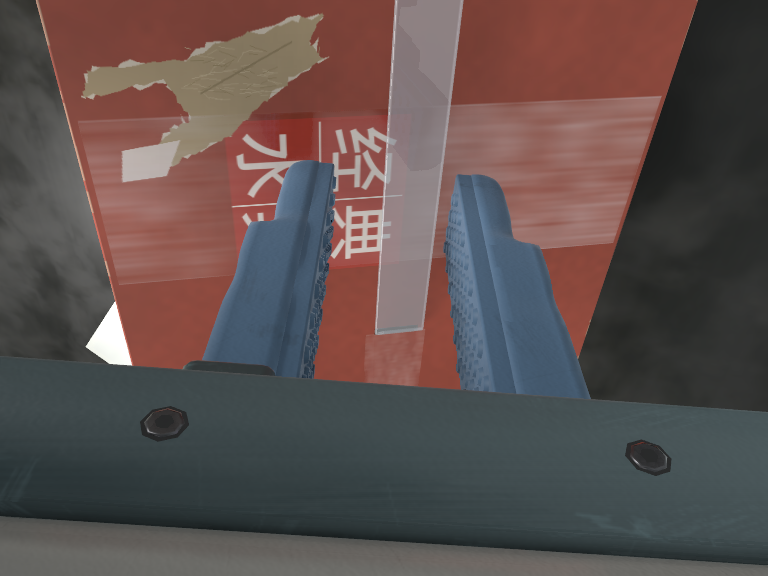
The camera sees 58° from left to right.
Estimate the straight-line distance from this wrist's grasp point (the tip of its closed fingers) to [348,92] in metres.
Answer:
0.029

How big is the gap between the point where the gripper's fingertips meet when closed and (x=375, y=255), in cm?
3.7

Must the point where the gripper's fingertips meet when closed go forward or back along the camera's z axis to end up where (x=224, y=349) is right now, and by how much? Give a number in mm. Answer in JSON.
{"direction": "back", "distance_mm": 63}

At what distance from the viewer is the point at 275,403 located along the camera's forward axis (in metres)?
0.075

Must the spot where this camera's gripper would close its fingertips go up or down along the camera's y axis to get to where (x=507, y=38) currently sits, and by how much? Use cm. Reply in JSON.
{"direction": "up", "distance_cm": 4.0}

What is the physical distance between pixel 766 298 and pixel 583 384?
29.8cm

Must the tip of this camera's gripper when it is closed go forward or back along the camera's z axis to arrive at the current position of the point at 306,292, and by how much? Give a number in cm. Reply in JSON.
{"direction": "back", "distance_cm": 4.8}

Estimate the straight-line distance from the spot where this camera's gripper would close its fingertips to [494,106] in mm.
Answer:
39

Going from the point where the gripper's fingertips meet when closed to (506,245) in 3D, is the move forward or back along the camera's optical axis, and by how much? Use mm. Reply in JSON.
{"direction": "back", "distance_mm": 32}

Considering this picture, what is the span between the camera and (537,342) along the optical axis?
0.107m

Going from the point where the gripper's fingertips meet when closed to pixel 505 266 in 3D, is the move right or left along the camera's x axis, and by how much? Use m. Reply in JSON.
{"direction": "right", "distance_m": 0.020}

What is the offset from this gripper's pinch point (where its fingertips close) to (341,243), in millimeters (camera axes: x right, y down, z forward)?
(-14, 7, 30)

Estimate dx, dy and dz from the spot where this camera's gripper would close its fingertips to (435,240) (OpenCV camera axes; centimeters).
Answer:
(1.3, 0.6, 3.6)

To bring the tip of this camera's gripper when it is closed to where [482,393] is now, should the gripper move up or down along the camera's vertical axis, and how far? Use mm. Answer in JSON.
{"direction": "down", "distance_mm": 31}

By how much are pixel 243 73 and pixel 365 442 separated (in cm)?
11.1

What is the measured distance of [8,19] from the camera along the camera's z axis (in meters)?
0.385

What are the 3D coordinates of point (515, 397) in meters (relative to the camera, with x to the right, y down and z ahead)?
(0.015, 0.012, 0.079)

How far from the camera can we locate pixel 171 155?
0.166 meters

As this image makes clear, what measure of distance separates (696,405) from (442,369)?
0.782ft

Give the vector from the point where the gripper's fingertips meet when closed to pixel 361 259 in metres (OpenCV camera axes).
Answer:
(-0.008, 0.011, 0.036)
